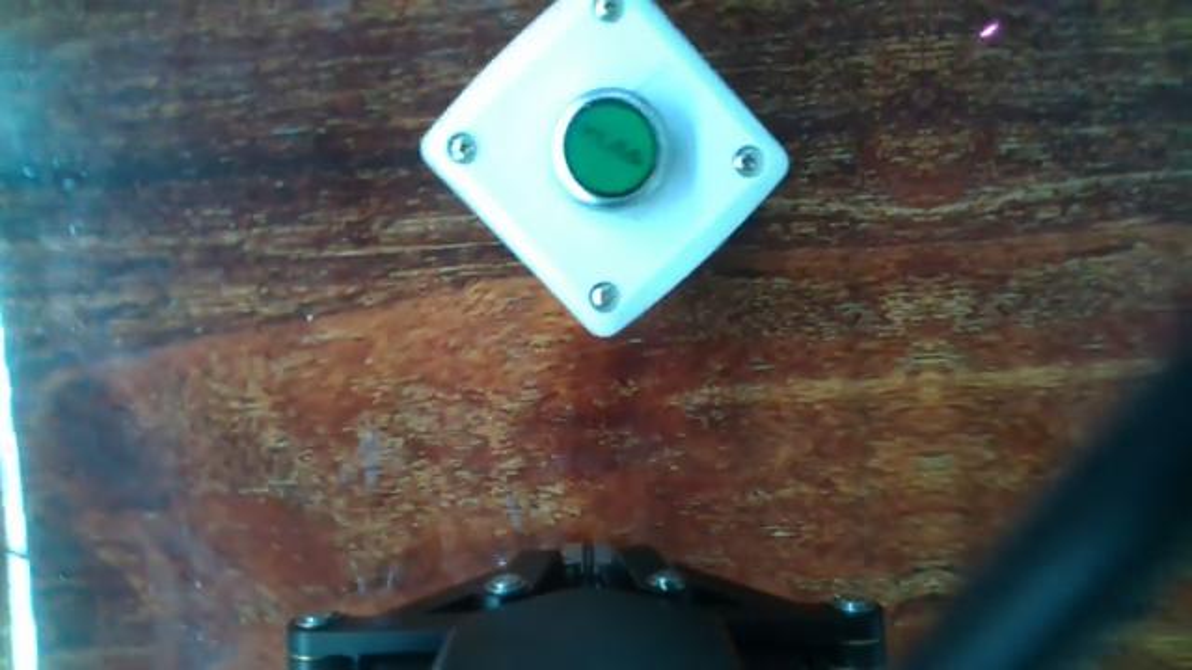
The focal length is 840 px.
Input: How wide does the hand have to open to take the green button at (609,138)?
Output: about 0.023 metres
